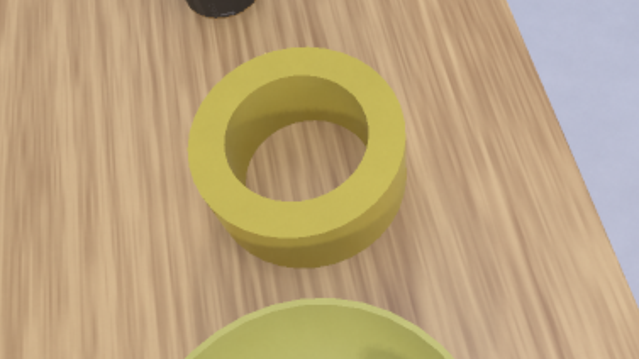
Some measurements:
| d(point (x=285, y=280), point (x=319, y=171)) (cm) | 7 |
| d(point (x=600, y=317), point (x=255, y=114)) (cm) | 22 |
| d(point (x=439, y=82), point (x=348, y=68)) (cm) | 7 |
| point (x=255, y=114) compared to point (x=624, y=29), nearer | point (x=255, y=114) |
